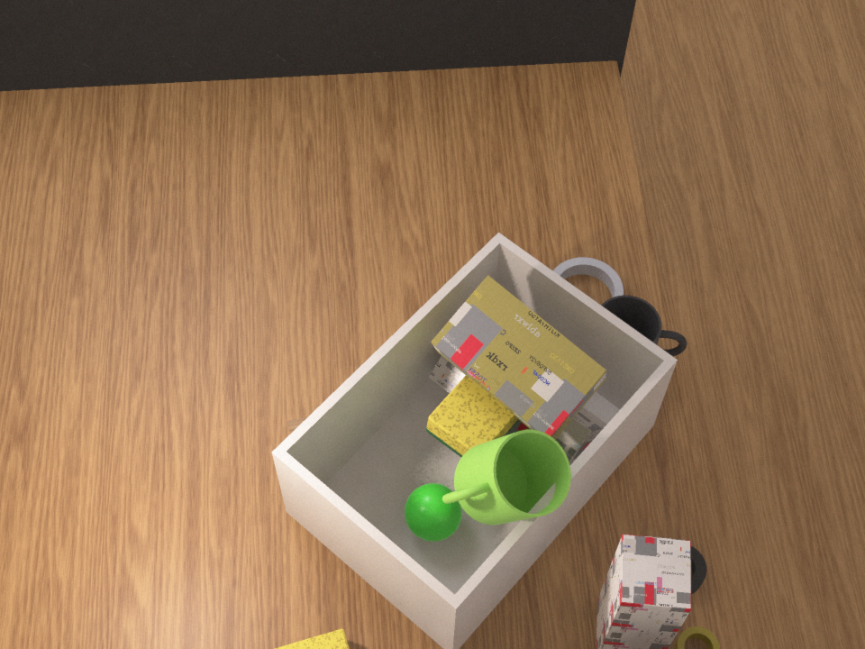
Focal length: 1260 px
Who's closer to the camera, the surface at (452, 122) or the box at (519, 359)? box at (519, 359)
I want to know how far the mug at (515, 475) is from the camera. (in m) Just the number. 1.39
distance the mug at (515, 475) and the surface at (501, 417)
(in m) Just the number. 0.07
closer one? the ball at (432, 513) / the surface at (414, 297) ball at (432, 513)
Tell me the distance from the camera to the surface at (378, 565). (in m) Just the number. 1.36
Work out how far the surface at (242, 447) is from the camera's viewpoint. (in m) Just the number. 1.54
